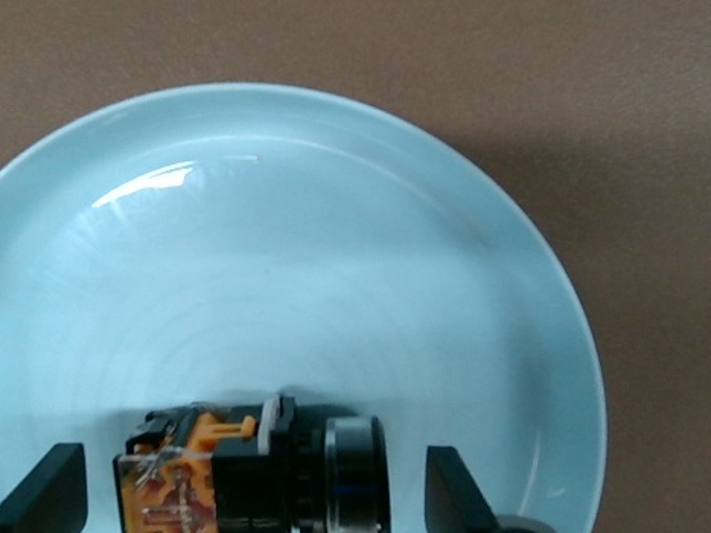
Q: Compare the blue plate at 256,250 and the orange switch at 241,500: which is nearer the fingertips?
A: The orange switch.
